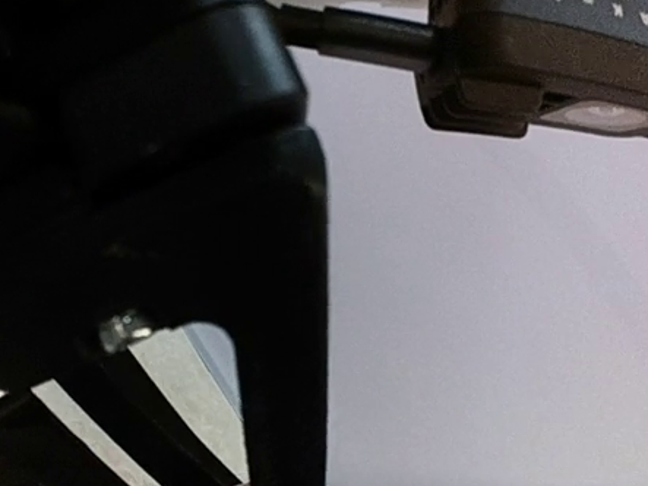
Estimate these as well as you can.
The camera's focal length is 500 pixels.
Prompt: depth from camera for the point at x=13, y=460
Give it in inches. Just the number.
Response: 2

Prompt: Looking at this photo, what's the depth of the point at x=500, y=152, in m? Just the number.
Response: 0.56

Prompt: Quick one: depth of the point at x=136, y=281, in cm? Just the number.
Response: 4

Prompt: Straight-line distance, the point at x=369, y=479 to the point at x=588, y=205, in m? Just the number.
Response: 0.44

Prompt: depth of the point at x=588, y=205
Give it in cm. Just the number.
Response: 52

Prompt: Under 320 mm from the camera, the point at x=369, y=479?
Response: nope

